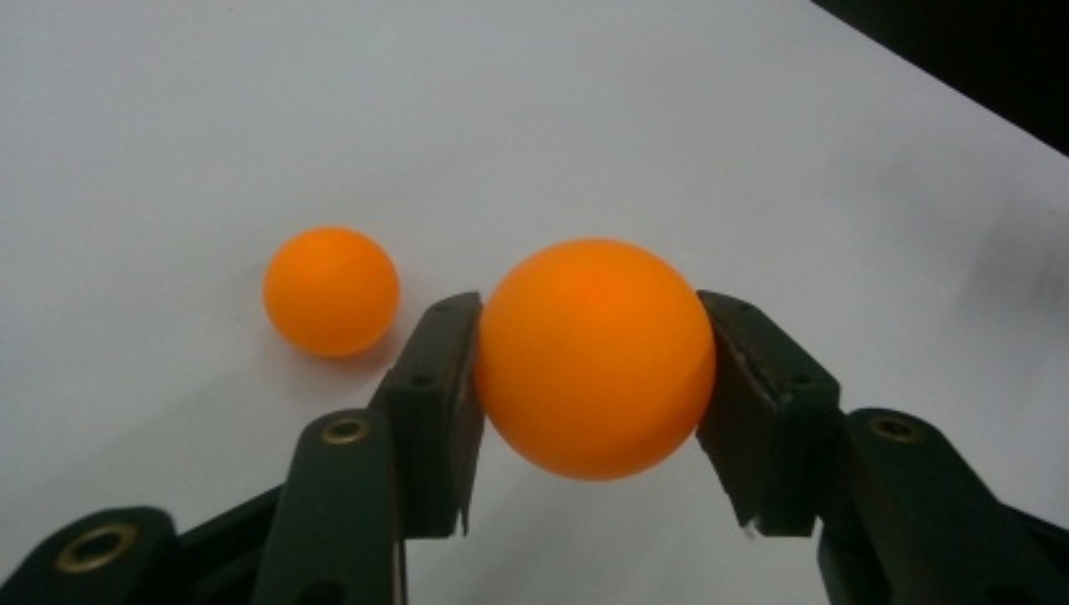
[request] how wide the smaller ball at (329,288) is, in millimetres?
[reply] 38
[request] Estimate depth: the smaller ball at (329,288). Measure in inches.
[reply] 6.1
